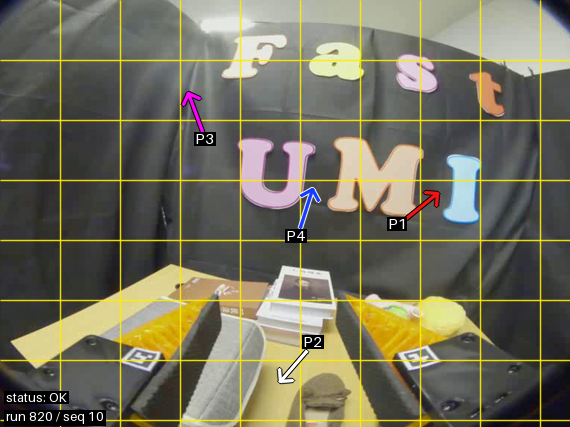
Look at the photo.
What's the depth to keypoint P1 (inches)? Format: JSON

{"estimate_in": 33.2}

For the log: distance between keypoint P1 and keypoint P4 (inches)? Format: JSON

{"estimate_in": 20.3}

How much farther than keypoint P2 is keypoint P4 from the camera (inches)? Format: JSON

{"estimate_in": 22.8}

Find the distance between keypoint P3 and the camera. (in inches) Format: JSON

{"estimate_in": 37.7}

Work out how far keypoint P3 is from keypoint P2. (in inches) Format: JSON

{"estimate_in": 50.1}

